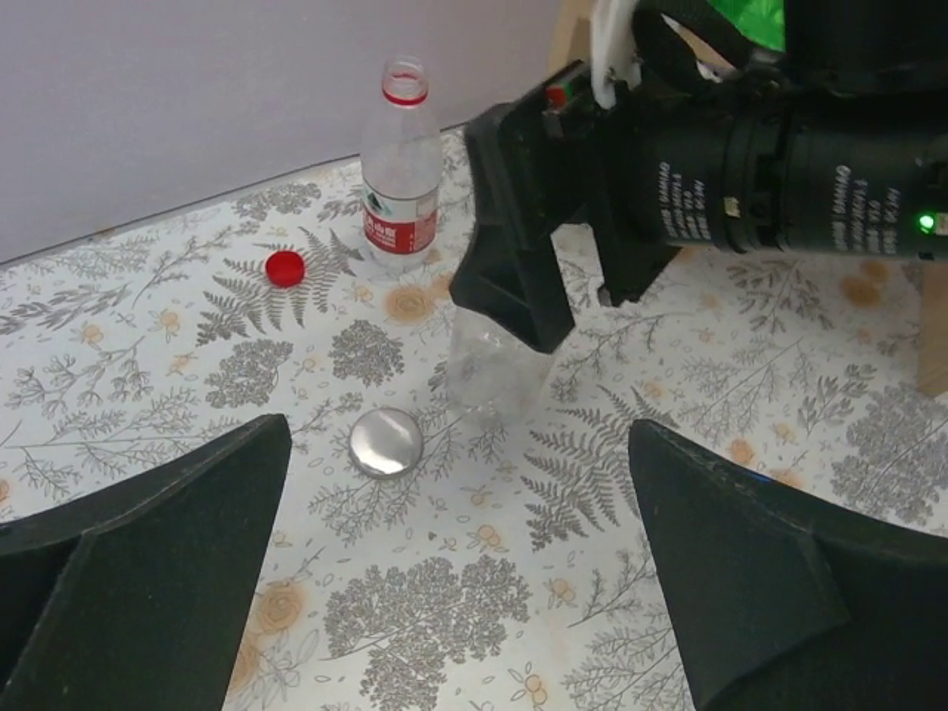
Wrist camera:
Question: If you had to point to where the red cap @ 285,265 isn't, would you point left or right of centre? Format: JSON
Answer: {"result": "right"}

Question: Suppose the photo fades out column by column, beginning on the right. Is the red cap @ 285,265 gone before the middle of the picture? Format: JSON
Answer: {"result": "no"}

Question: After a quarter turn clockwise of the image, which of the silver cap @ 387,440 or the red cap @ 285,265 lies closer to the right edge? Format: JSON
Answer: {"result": "the red cap"}

